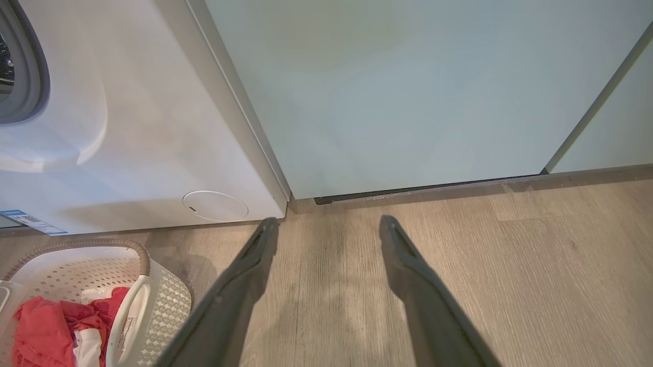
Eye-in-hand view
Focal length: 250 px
In camera coordinates, the washing machine at pixel (127, 127) has a depth of 288 mm.
Between the pale teal cabinet at pixel (408, 92) and pixel (580, 281), the nearer to the camera turns out to be the pale teal cabinet at pixel (408, 92).
Pixel (230, 238) sits 508 mm from the camera.
The depth at pixel (128, 32) is 201 mm.
The Euclidean distance from pixel (230, 238) to the pale teal cabinet at pixel (408, 92) measures 430 mm.
